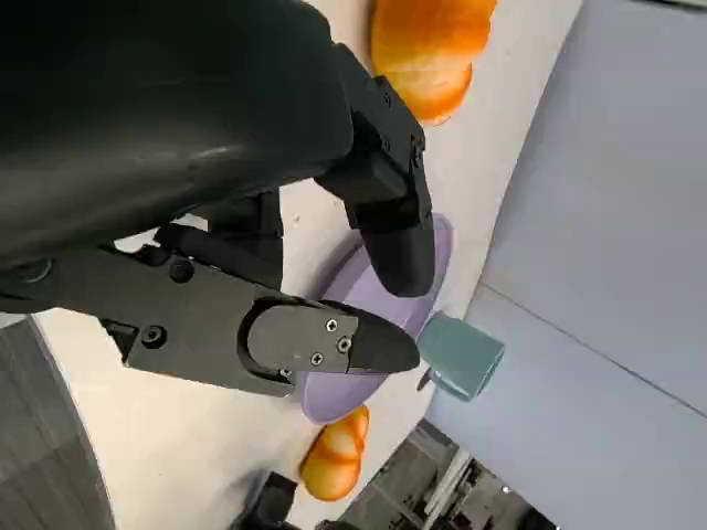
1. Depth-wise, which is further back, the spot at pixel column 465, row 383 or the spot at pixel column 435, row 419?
The spot at pixel column 435, row 419
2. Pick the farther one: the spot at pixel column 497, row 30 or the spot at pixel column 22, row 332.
The spot at pixel column 22, row 332
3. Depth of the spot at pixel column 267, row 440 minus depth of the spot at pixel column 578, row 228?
-18.1 centimetres
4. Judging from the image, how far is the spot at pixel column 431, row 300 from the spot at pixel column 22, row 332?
91.8 centimetres
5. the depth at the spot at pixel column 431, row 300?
43.5 centimetres
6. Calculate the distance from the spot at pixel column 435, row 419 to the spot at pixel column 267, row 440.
59.3 centimetres
